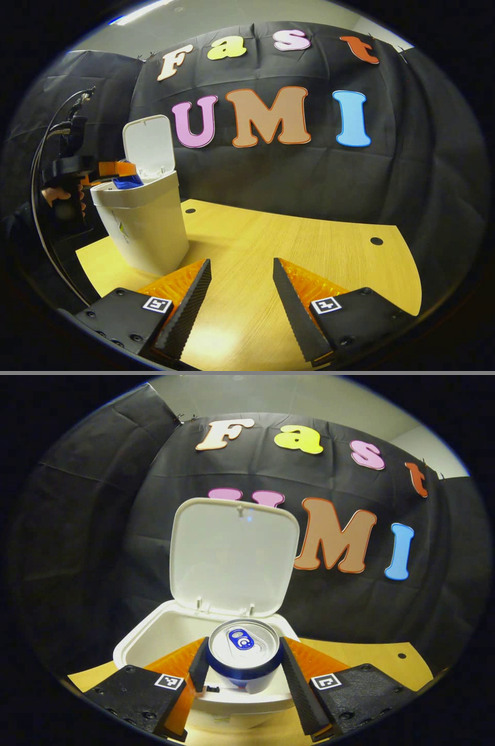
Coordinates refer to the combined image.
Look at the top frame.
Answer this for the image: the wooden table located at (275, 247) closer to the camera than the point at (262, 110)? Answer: Yes
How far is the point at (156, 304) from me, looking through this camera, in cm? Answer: Approx. 5.5 centimeters
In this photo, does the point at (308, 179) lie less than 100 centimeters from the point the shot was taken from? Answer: Yes
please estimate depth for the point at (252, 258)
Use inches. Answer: Approx. 17.4 inches
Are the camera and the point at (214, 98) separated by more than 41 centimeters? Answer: Yes
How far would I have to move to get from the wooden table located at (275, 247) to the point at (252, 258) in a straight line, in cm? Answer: Approx. 9.3 centimeters
